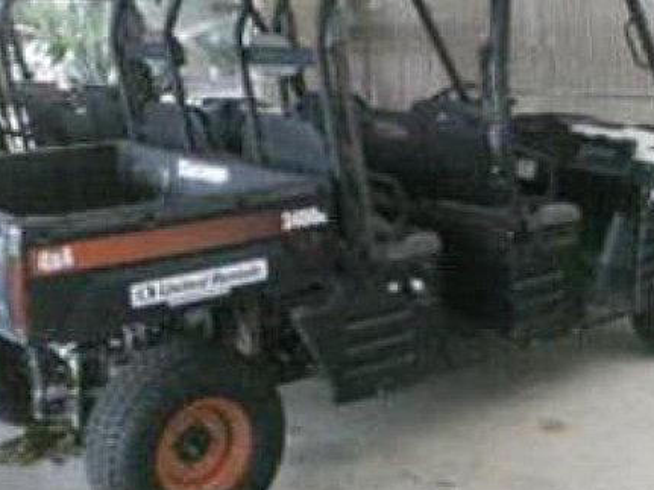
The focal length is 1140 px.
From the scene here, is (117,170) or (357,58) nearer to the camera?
(117,170)

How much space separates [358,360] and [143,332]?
26.7 inches

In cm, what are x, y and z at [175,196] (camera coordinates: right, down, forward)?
(-55, -18, 413)

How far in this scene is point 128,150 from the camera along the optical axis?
4.40m

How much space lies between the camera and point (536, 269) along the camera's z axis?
13.4 ft

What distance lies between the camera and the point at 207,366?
3.31 m

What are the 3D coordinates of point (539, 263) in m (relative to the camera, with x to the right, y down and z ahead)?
(0.77, 0.07, 4.09)

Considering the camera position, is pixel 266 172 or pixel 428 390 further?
pixel 428 390

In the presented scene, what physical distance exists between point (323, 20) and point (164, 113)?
124 cm

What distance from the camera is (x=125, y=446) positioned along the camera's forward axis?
10.5 ft

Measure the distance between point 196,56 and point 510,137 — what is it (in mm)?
5471

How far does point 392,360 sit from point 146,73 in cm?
175

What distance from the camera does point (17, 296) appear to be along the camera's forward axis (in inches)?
119

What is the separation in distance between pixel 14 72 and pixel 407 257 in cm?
335

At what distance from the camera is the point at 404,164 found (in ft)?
14.7

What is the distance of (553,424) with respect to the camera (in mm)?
4203

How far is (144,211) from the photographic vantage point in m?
3.16

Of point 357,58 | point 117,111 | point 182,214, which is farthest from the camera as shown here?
point 357,58

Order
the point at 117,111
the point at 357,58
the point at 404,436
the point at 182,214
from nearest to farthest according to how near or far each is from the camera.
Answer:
the point at 182,214 < the point at 404,436 < the point at 117,111 < the point at 357,58

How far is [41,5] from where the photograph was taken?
845cm

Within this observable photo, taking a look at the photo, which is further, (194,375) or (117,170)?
(117,170)

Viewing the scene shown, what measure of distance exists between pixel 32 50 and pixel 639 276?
545 centimetres

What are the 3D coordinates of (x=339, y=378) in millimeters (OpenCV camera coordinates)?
(38, 417, 3571)
